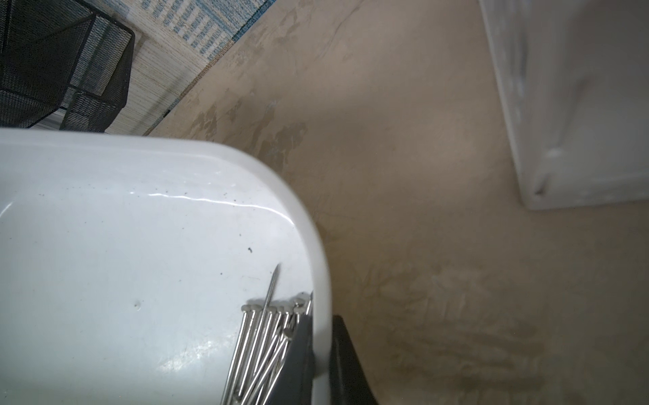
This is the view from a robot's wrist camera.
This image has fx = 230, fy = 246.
If you measured straight from pixel (343,82) to pixel (410,351) with a ruler, what would you get?

~162 mm

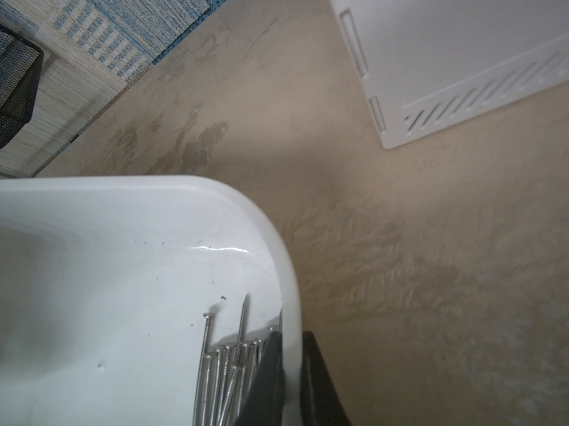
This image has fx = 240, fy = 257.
If you measured straight from pixel (185,196) to pixel (153,26) with a ruler, what would you get?

~371 mm

